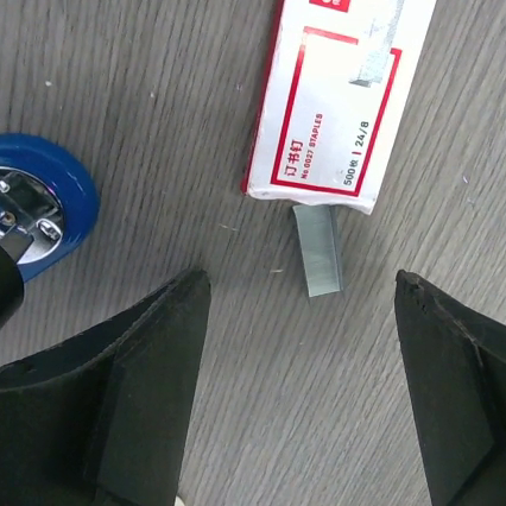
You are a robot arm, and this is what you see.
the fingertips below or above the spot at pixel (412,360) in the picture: Above
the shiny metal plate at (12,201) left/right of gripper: Left
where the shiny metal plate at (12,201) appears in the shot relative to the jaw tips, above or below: Above
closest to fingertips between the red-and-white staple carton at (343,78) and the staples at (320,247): The staples
